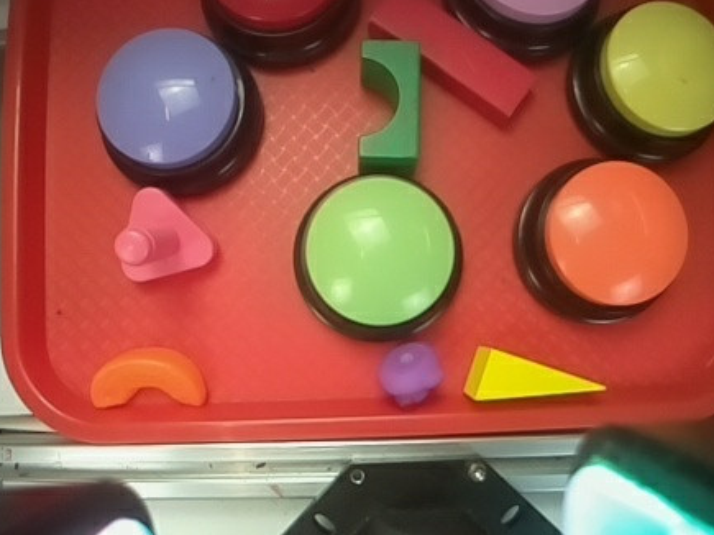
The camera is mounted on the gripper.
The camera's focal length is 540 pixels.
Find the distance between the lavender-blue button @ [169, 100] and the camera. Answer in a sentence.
The camera sees the lavender-blue button @ [169, 100] at a depth of 0.267 m.

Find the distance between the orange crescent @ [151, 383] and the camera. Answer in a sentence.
The camera sees the orange crescent @ [151, 383] at a depth of 0.269 m.

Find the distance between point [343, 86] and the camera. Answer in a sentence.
The camera sees point [343, 86] at a depth of 0.303 m.

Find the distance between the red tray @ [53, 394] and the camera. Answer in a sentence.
The camera sees the red tray @ [53, 394] at a depth of 0.272 m.

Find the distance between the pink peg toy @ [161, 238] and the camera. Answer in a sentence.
The camera sees the pink peg toy @ [161, 238] at a depth of 0.268 m.

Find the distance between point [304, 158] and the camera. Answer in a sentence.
The camera sees point [304, 158] at a depth of 0.297 m.

